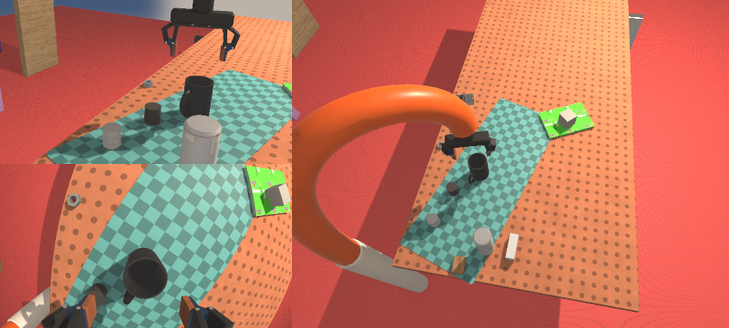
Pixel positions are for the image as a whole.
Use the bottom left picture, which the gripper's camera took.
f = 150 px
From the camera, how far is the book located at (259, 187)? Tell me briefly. About 274 millimetres.
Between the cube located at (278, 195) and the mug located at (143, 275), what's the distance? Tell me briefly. 385 millimetres or so.
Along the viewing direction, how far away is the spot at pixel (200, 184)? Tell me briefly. The camera is 278 millimetres from the spot at pixel (200, 184).
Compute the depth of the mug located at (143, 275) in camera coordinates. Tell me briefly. 294 millimetres.
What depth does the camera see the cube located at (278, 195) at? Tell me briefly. The camera is 239 millimetres from the cube located at (278, 195).
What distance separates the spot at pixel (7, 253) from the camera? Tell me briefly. The depth is 984 millimetres.
